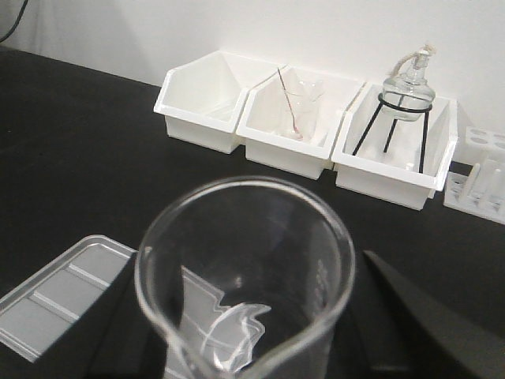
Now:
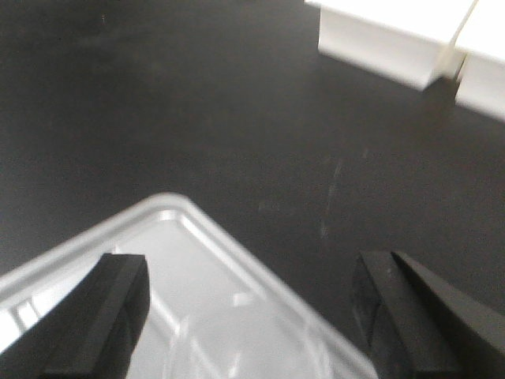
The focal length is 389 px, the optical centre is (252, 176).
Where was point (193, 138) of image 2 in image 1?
[98, 203]
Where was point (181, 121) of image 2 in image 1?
[88, 195]
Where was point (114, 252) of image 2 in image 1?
[70, 266]
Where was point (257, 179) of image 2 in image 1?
[139, 219]
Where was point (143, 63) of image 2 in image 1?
[51, 161]
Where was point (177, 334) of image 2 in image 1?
hidden
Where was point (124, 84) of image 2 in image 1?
[43, 177]
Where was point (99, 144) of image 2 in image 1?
[40, 217]
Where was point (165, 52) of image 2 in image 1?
[64, 151]
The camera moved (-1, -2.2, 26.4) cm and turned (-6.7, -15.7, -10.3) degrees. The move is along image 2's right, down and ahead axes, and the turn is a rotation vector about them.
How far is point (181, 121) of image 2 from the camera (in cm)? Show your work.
In image 1: (88, 195)
Lens distortion: small
Without the rotation = (88, 195) rotated by (6.7, 15.7, 10.3) degrees = (206, 131)
Shift in x = 206 - 181 = 25 px
Pixels from centre = 206 - 252 = -46 px
Depth = (focal length · move right - pixels from centre · move ahead) / shift = (389 · (-1) - (-46) · 26.4) / 25 = (-389 - (-1214.4)) / 25 = 825.4 / 25 = 33.0 cm
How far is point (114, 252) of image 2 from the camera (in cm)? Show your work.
In image 1: (70, 266)
Lens distortion: small
Without the rotation = (70, 266) rotated by (6.7, 15.7, 10.3) degrees = (181, 192)
Shift in x = 181 - 114 = 67 px
Pixels from centre = 181 - 252 = -71 px
Depth = (focal length · move right - pixels from centre · move ahead) / shift = (389 · (-1) - (-71) · 26.4) / 67 = (-389 - (-1874.4)) / 67 = 1485.4 / 67 = 22.2 cm
